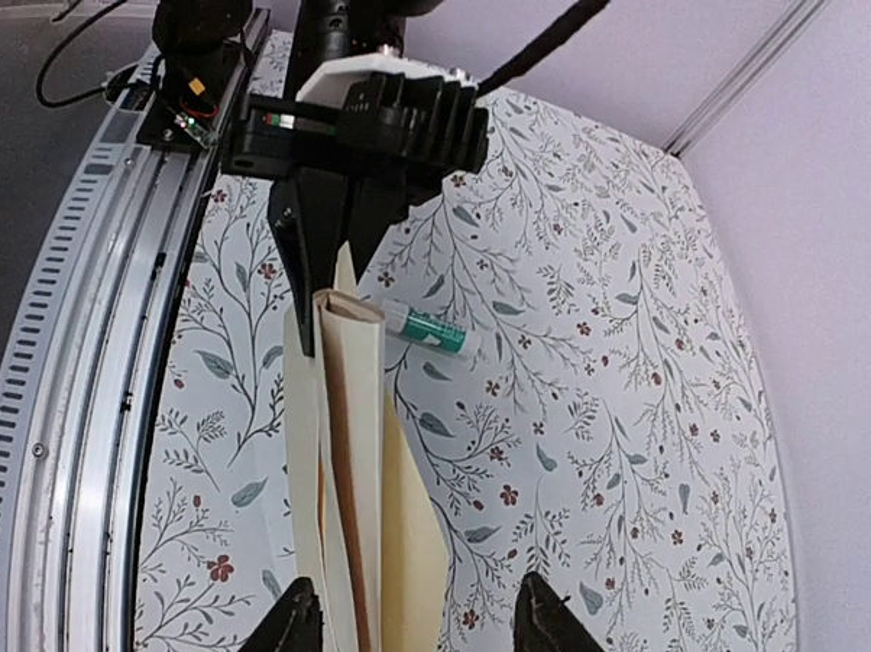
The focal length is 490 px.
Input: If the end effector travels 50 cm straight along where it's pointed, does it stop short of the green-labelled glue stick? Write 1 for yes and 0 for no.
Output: 0
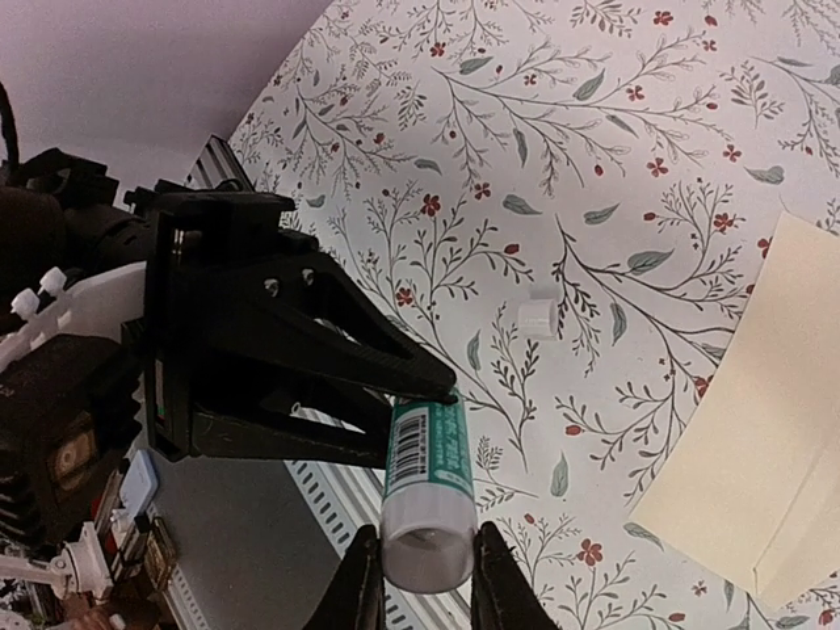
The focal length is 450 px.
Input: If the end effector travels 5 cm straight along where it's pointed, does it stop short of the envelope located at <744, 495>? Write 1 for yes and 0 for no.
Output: 1
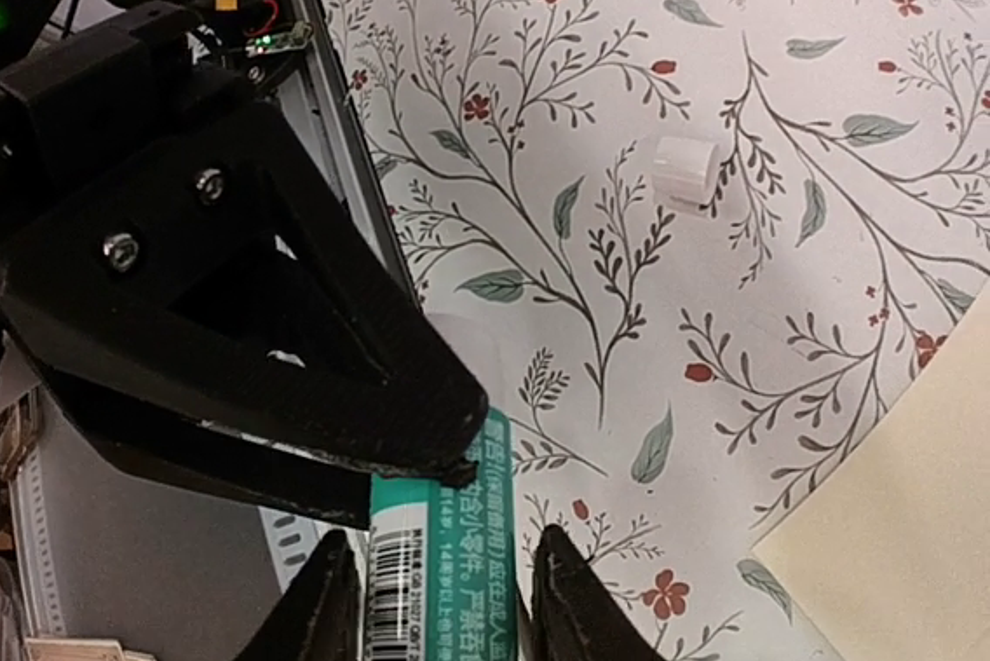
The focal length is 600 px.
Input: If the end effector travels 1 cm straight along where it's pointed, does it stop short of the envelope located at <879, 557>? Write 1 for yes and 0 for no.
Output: 1
